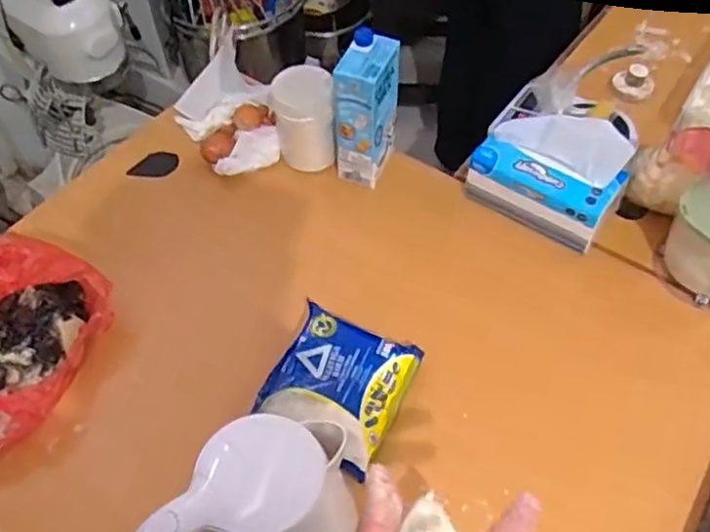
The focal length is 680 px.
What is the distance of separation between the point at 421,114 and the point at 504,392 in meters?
1.200

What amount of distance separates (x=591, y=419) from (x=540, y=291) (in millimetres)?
186

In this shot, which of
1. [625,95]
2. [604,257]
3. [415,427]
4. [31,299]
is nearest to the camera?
[415,427]

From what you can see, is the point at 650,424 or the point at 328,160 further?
the point at 328,160

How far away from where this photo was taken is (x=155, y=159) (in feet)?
3.285

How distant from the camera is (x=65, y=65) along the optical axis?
4.408 ft

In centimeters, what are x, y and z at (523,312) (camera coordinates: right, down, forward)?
(24.1, 6.6, 97.5)

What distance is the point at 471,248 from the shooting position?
99.8 cm

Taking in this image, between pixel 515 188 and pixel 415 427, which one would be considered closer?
pixel 415 427

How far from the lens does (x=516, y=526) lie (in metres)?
0.362

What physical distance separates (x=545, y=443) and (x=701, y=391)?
21.1 cm

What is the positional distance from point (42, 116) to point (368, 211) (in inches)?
35.70

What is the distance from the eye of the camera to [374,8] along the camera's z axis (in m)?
1.955

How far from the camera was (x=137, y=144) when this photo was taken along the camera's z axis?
1.000 meters

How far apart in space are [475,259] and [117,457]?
21.70 inches

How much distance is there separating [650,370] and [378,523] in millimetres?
697

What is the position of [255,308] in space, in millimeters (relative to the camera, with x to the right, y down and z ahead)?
(-141, 60, 957)

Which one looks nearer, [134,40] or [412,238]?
[412,238]

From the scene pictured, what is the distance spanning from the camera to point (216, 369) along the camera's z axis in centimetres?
92.5

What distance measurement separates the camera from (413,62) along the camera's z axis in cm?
219.8

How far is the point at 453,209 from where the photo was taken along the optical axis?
3.318 ft

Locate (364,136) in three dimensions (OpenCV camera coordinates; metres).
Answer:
(0.012, -0.171, 0.897)

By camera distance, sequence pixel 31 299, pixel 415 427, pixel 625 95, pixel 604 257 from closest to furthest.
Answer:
pixel 415 427 < pixel 31 299 < pixel 604 257 < pixel 625 95
